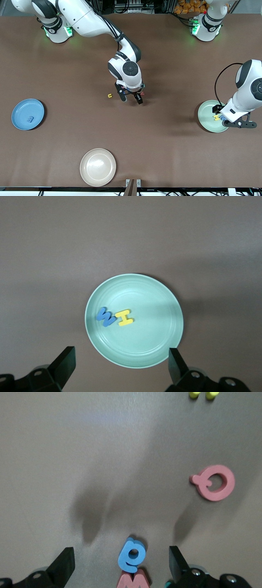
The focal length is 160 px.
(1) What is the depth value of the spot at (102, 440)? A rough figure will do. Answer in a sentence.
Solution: The distance from the camera to the spot at (102, 440) comes out to 146 millimeters.
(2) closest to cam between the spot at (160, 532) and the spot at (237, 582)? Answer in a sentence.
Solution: Of the two, the spot at (160, 532) and the spot at (237, 582), the one nearest the camera is the spot at (237, 582).
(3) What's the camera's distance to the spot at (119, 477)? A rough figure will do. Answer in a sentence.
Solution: The range from the camera to the spot at (119, 477) is 152 millimeters.
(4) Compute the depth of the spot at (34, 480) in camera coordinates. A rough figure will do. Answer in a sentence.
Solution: The z-distance from the camera to the spot at (34, 480) is 155 millimeters.
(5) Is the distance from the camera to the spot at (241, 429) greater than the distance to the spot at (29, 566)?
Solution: no
